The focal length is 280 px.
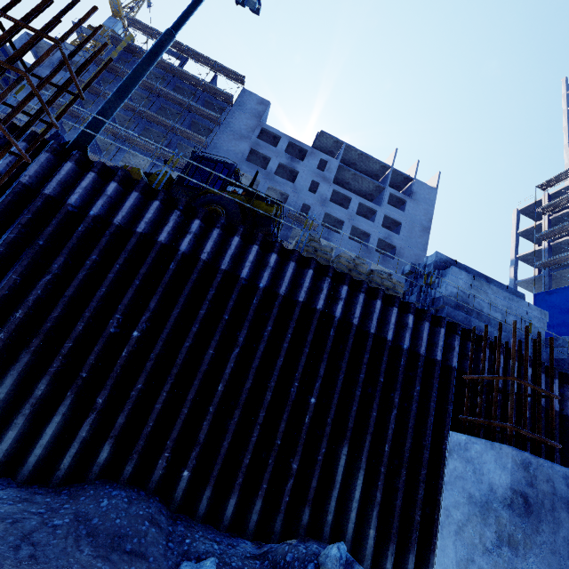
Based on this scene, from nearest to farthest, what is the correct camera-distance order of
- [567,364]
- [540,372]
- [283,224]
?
1. [540,372]
2. [567,364]
3. [283,224]

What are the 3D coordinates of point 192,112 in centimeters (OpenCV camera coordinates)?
(-1153, -2156, 3566)

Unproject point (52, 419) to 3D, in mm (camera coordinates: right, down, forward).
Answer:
(-4089, 2378, 5023)

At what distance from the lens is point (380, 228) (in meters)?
38.7

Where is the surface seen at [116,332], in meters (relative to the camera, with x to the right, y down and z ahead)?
(-3.38, 0.96, 5.74)

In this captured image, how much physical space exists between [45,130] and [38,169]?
5.07 m

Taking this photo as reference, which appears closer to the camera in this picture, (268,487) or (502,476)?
(502,476)

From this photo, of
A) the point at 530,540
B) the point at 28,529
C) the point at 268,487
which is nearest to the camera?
the point at 530,540

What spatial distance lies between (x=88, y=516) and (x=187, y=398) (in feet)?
6.88

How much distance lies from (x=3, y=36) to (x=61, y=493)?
5.97 m

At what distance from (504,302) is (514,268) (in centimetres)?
3629

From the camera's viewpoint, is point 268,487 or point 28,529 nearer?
point 28,529

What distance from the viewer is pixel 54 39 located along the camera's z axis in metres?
2.20

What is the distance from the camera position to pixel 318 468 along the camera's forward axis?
19.5ft

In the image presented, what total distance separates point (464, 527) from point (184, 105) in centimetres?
4287

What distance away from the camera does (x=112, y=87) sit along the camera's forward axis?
111 feet

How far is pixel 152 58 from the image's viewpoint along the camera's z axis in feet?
28.4

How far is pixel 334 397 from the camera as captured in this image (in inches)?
254

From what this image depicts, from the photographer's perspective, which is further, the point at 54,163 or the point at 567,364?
the point at 567,364

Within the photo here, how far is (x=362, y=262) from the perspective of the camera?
8.83 metres

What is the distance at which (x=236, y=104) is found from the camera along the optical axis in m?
38.1

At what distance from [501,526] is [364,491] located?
4946 mm

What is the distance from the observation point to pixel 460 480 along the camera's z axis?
2482 mm
